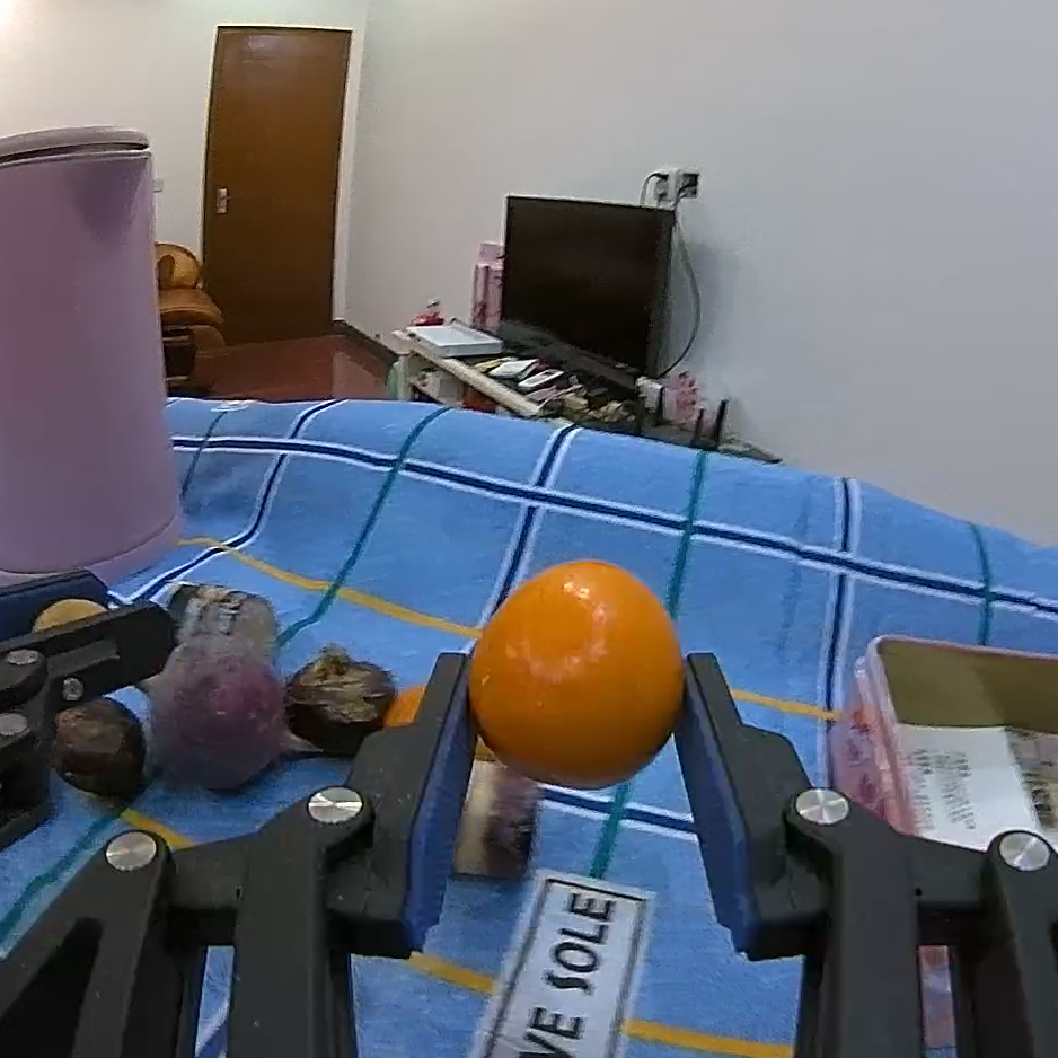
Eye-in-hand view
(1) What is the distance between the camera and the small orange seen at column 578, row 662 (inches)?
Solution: ~4.0 in
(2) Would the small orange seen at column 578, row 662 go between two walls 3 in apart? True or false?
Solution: True
